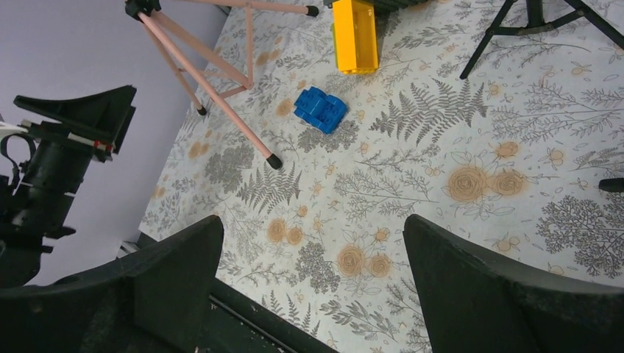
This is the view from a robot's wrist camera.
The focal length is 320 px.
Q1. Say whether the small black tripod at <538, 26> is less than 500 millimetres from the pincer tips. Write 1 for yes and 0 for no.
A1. 1

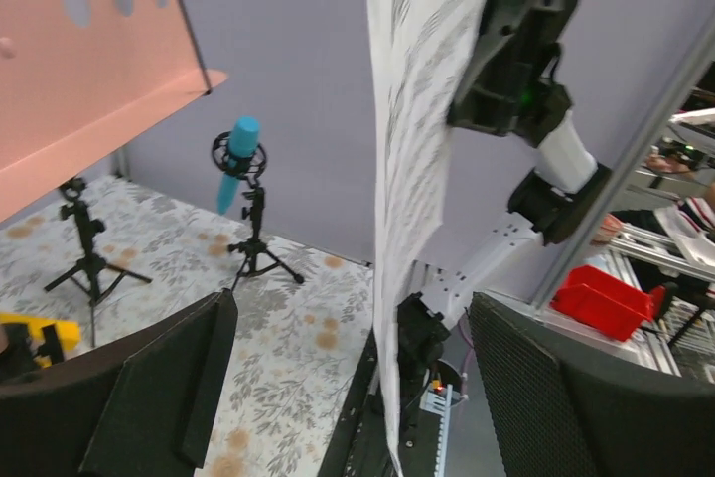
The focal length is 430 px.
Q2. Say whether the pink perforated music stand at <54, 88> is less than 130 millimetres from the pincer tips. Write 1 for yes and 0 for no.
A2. 0

